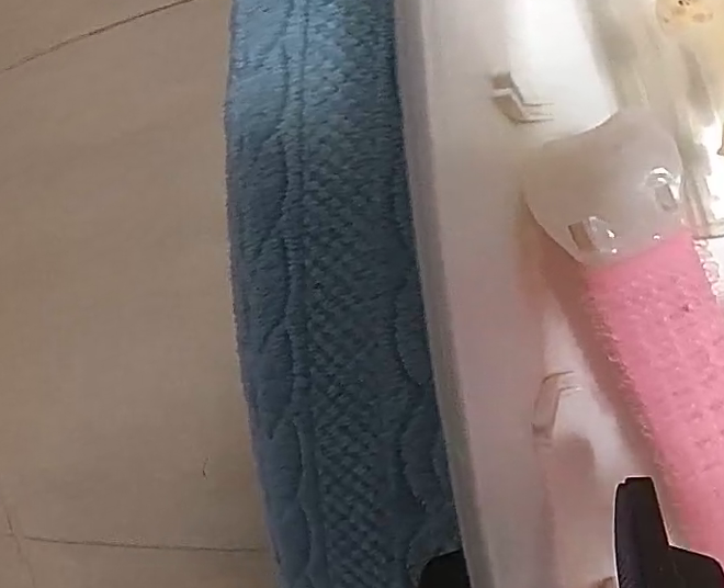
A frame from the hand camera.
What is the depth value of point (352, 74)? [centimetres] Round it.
Approx. 19cm
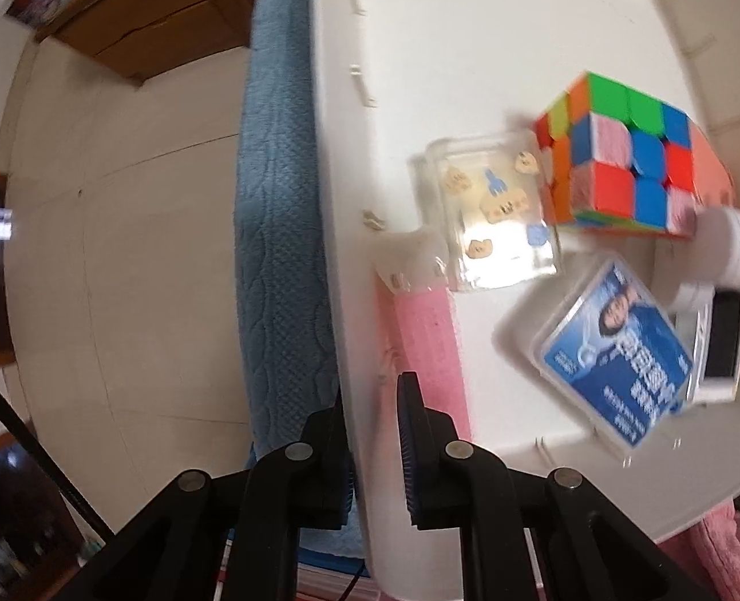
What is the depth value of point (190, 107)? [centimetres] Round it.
Approx. 98cm
